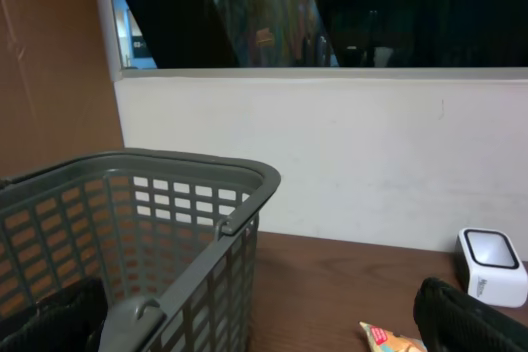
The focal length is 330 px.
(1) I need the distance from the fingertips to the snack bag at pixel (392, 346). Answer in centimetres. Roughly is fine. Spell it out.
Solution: thirty-nine centimetres
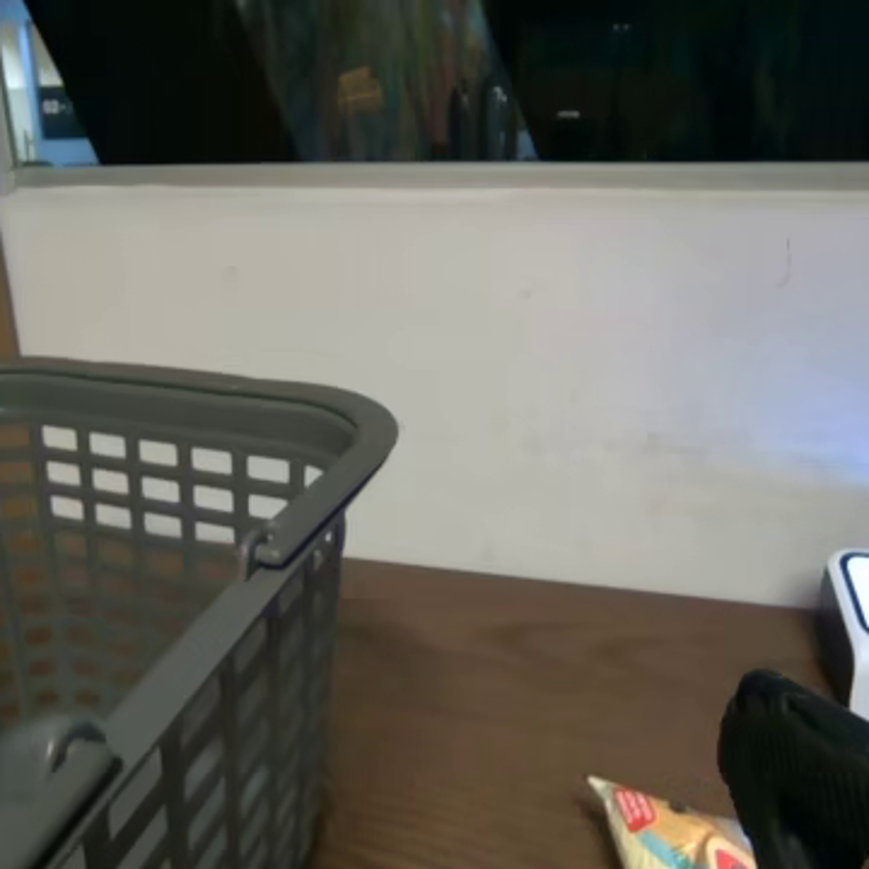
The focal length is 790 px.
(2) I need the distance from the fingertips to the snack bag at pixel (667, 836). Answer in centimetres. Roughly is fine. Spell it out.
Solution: thirty-nine centimetres
